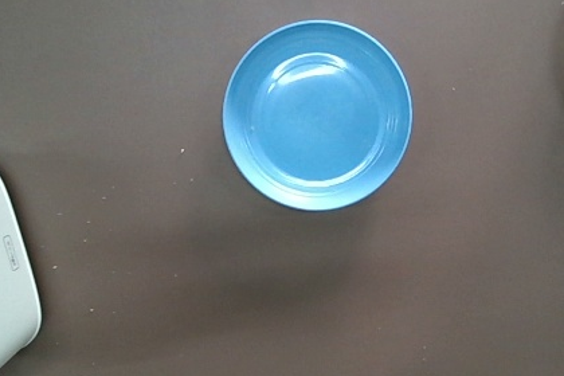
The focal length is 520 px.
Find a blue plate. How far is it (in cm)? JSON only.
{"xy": [318, 114], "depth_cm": 56.1}
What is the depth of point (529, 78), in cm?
56.7
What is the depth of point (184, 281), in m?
0.596
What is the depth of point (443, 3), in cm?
55.1
